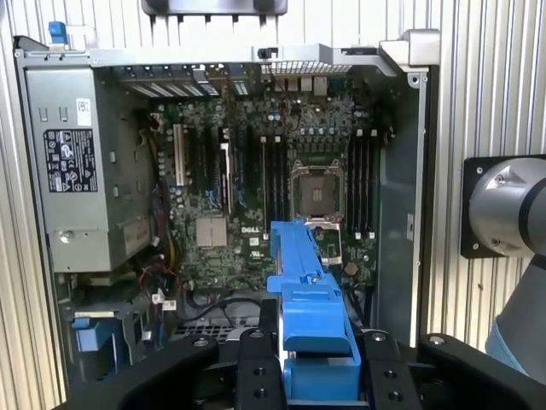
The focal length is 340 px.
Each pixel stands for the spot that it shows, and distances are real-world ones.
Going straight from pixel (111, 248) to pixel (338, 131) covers 13.2 inches.
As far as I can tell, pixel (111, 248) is 14.5 inches from the camera.
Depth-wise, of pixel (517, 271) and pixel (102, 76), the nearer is pixel (102, 76).
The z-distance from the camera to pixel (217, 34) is 19.1 inches.
